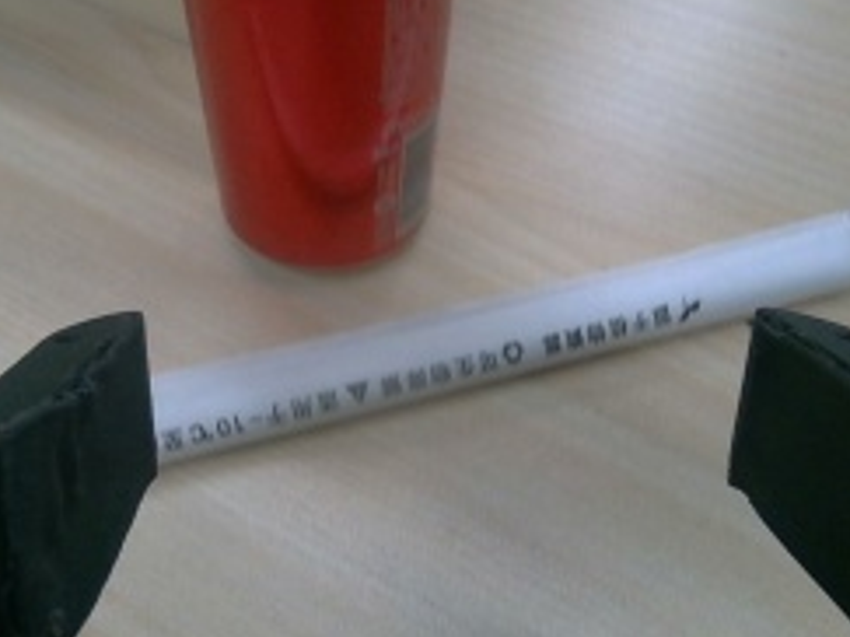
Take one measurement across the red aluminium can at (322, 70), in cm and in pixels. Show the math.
Real size ≈ 5.1 cm
Edges: (201, 70), (442, 70)
Size in the image = 442 - 201 = 241 px
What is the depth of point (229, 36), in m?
0.146
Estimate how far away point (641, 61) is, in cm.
25.8
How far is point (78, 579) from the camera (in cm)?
7.6
